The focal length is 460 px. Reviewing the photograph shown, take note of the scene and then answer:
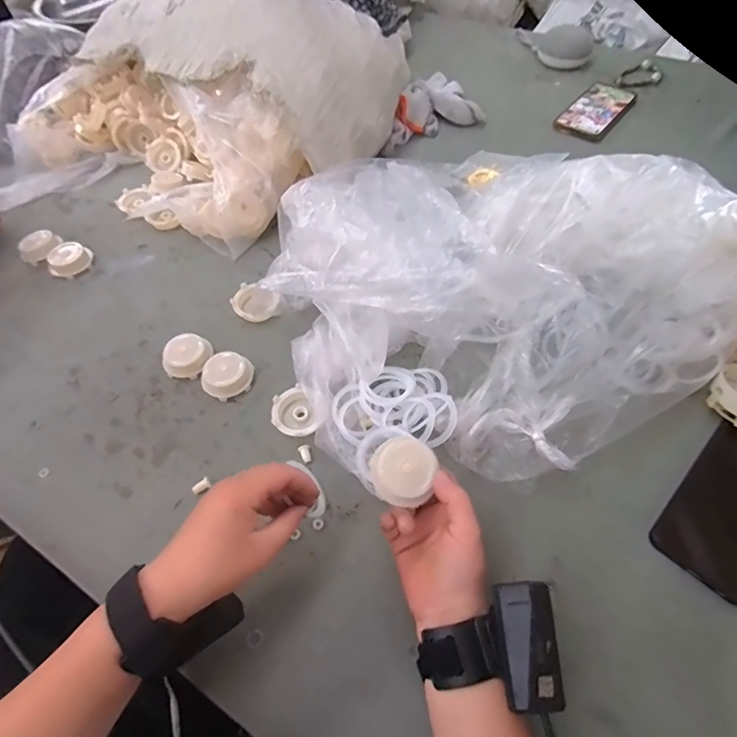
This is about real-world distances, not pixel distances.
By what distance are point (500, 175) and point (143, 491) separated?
511mm

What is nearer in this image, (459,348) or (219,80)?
(459,348)

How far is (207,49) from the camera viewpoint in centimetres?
65.1

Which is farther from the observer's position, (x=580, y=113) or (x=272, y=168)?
(x=580, y=113)

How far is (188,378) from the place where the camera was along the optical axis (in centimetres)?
50.0

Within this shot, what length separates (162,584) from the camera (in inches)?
11.55

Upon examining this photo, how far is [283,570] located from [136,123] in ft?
2.379

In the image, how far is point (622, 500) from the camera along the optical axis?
394 mm

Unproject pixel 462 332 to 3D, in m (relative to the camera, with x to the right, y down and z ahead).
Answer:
(0.087, -0.033, 0.422)

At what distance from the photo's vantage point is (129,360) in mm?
525

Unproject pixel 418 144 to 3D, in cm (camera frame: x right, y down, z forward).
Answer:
(8.1, -36.4, 74.5)

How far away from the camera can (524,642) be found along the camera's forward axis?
0.278 meters

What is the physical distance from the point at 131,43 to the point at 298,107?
14.05 inches

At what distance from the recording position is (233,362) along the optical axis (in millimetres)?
483

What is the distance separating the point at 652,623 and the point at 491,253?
1.042 ft

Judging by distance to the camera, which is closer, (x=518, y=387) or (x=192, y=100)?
(x=518, y=387)

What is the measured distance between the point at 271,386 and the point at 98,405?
0.186 m

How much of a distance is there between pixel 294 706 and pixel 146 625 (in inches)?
5.26

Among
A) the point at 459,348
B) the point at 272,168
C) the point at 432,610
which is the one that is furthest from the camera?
the point at 272,168

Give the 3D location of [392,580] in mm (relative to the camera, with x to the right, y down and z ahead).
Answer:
(20, 175, 378)

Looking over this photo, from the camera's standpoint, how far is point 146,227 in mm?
650

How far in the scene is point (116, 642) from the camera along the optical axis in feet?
0.923

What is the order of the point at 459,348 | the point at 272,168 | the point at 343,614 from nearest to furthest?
the point at 343,614
the point at 459,348
the point at 272,168
